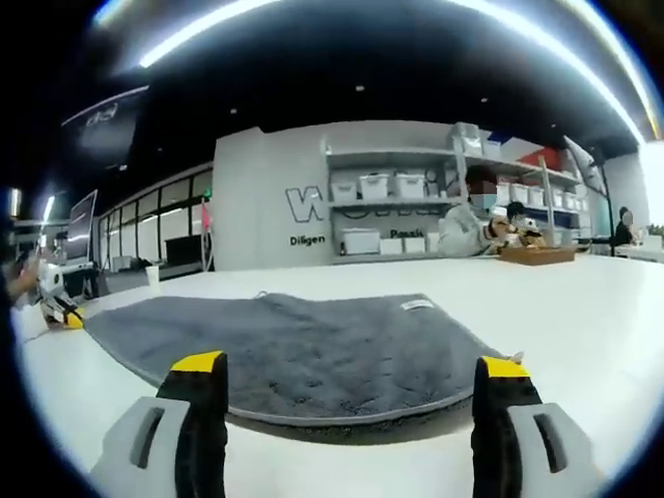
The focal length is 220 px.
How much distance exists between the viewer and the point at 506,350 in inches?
7.11

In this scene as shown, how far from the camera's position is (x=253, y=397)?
14.3cm

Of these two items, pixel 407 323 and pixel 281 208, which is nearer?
pixel 407 323

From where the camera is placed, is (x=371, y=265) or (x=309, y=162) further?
(x=309, y=162)

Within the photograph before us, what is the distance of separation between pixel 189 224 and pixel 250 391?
14.427ft

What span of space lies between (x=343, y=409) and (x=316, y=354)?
9.1 centimetres

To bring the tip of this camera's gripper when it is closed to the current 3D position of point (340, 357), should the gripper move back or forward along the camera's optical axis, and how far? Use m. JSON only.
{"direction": "forward", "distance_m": 0.085}

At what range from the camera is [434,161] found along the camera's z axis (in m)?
2.378

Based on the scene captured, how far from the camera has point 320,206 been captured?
9.184ft

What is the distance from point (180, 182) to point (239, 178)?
200.4 centimetres

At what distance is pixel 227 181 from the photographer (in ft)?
8.727

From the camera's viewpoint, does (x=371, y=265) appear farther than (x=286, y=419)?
Yes

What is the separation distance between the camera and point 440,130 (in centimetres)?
263.7

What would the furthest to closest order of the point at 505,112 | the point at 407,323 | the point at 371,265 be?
the point at 505,112, the point at 371,265, the point at 407,323

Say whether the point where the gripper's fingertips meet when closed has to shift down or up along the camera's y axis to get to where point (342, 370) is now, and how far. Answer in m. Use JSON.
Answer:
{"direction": "down", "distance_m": 0.049}

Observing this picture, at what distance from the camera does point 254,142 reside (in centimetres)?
266.0

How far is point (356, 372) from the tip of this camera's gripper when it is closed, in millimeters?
74

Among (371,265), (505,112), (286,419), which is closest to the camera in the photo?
(286,419)

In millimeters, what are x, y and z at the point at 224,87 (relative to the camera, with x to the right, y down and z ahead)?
(-1344, -1915, 1607)

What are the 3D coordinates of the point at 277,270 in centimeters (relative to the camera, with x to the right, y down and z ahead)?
(-32.6, 5.4, 103.1)

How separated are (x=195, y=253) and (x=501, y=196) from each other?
181.21 inches

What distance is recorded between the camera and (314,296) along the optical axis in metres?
0.506

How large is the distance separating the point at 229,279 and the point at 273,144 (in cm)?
261.8

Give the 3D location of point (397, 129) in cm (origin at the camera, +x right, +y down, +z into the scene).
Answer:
(74.8, -183.9, 266.3)

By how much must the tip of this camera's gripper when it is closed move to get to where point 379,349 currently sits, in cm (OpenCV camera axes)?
(2.6, 4.3, 9.8)

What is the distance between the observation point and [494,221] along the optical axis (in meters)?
0.845

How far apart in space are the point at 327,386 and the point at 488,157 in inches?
113.43
